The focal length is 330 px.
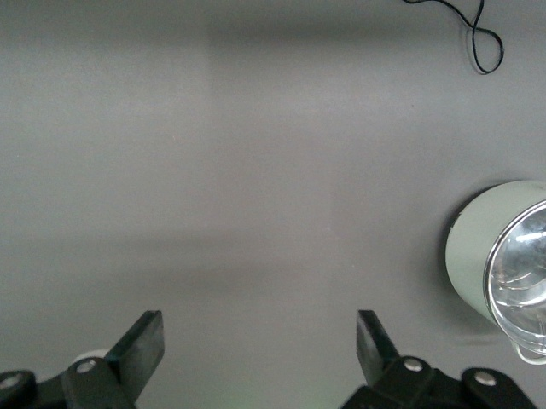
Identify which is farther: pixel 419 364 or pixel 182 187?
pixel 182 187

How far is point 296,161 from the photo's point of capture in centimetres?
56.7

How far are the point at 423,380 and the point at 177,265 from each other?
0.556 meters

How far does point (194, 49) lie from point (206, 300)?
1.438 ft

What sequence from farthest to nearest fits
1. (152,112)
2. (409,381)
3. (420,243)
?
(420,243) > (152,112) > (409,381)

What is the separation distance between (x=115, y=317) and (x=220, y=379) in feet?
0.776

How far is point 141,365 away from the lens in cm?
12.9

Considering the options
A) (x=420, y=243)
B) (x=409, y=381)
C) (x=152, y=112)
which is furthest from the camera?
(x=420, y=243)

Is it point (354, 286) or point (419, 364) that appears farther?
point (354, 286)

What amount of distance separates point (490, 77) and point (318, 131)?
297 mm

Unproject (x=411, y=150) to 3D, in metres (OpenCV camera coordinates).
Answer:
(0.233, -0.095, 0.563)

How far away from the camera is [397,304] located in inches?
24.30

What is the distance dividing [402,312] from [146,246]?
0.491 meters

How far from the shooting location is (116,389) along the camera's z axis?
91 millimetres

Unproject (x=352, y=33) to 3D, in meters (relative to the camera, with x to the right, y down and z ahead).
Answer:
(0.125, -0.278, 0.529)

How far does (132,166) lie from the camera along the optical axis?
22.42 inches

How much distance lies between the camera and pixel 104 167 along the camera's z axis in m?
0.570

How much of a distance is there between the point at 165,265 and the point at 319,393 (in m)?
0.396

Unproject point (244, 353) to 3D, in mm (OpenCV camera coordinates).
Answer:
(-60, 286, 637)

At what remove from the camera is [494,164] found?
1.859ft

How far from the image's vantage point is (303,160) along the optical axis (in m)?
0.567

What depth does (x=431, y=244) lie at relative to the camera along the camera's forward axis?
59.5cm
